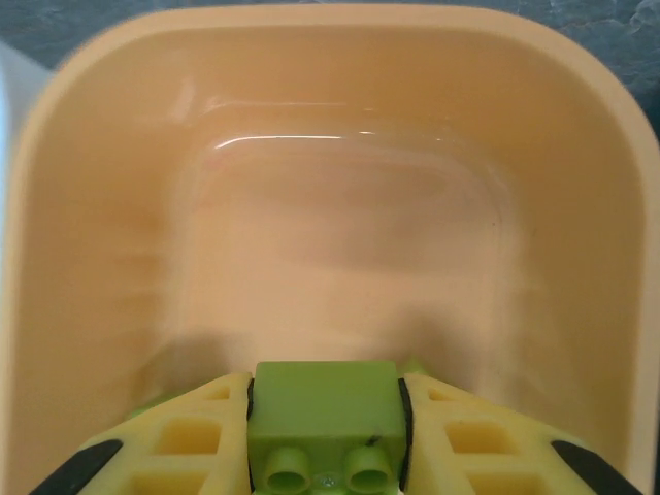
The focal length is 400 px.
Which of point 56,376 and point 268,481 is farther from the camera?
point 56,376

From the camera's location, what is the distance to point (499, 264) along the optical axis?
146 millimetres

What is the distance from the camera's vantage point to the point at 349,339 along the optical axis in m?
0.157

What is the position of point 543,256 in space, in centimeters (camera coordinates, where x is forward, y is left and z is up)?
(13.7, -7.2, -0.4)

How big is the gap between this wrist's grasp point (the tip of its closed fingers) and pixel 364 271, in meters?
0.068

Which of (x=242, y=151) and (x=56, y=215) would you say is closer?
(x=56, y=215)

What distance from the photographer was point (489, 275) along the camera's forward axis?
0.483 feet

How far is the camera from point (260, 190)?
16.1 cm

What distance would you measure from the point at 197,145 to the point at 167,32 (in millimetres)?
55

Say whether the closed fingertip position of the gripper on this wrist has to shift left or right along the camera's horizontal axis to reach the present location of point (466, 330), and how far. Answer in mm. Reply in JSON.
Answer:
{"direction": "right", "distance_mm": 49}

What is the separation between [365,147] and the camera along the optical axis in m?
0.153

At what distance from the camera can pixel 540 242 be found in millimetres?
137

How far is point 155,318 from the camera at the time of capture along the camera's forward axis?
0.512 ft

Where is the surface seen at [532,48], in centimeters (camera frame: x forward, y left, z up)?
(9.1, -4.5, 4.4)

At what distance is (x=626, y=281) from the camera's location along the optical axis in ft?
0.322

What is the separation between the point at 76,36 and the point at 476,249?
19.3 centimetres

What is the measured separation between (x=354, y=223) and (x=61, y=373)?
0.349ft

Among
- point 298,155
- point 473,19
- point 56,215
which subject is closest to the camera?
point 473,19

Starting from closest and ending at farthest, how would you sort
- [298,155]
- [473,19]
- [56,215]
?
[473,19]
[56,215]
[298,155]

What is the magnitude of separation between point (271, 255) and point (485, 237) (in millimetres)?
82

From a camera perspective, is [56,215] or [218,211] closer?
[56,215]

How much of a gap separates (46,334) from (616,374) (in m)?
0.151

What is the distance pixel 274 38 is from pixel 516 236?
103mm

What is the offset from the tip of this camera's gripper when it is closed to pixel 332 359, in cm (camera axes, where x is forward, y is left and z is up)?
(6.4, 0.1, -1.0)

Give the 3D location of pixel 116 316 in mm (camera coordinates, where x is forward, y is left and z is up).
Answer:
(136, 74, -25)

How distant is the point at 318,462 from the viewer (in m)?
0.074

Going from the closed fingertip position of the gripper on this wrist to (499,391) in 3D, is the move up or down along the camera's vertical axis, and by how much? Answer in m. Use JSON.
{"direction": "down", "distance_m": 0.019}
